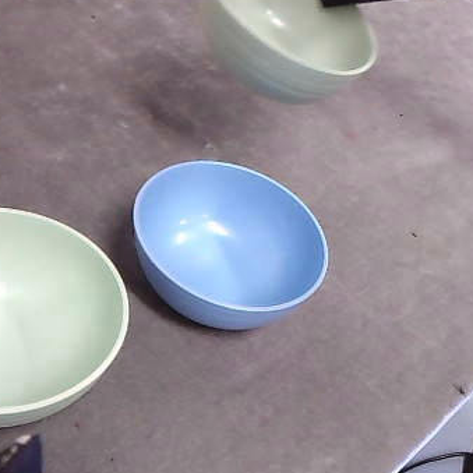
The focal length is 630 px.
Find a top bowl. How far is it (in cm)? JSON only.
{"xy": [289, 34], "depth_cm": 50.1}
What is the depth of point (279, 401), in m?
0.425
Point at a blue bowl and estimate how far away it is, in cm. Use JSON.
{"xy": [233, 249], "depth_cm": 48.5}
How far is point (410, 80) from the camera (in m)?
0.741
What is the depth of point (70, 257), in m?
0.392
